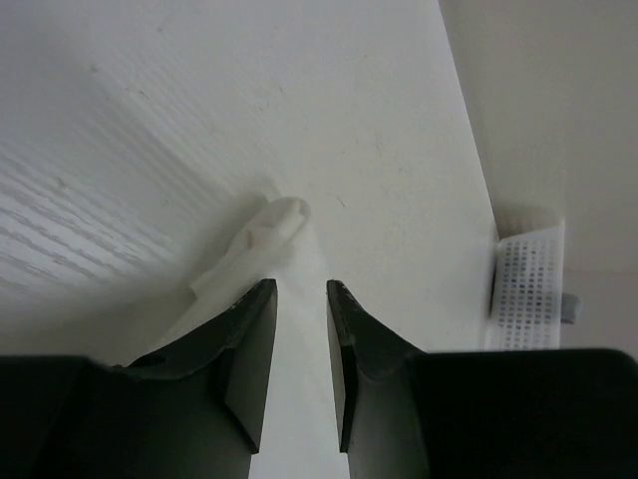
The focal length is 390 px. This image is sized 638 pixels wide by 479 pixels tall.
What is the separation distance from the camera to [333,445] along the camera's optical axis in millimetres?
231

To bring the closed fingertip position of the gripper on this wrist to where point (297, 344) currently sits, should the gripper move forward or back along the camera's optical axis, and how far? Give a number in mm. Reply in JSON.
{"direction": "forward", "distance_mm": 49}

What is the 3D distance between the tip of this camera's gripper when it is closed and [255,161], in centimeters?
5.9

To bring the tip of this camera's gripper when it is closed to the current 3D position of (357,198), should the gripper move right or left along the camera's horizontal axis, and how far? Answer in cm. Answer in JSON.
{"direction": "right", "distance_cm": 3.4}

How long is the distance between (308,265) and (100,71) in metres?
0.13

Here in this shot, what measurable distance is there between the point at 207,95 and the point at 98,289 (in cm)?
8.0

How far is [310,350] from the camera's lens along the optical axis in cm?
20.8

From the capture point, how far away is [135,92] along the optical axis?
0.12 meters

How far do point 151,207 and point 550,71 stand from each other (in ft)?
1.63

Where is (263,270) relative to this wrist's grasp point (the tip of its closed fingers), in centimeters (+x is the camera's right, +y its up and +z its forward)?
(-1.5, 0.6, 1.4)

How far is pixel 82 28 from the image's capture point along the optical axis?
108mm

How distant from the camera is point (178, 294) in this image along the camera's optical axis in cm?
13.8

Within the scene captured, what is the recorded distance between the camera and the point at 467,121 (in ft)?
1.61

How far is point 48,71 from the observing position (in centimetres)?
10.1

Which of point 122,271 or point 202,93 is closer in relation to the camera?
point 122,271

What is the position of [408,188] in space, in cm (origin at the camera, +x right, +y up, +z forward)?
(8.1, 4.7, 32.5)

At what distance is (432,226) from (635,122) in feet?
1.05

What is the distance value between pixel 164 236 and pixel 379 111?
7.56 inches

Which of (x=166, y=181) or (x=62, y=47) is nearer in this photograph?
(x=62, y=47)

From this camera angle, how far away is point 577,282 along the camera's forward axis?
83.0cm

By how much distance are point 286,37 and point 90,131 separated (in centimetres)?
11.1

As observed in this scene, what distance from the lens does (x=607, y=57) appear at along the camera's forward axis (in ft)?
1.36

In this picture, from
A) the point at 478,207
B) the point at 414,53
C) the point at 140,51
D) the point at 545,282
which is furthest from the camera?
the point at 545,282

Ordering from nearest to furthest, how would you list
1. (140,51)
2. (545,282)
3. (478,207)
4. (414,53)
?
(140,51), (414,53), (478,207), (545,282)

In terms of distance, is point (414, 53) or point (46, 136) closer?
point (46, 136)

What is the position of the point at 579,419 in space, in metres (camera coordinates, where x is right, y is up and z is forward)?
(0.021, -0.014, 0.030)

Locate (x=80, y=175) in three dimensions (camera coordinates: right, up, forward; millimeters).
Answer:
(-65, 20, 109)
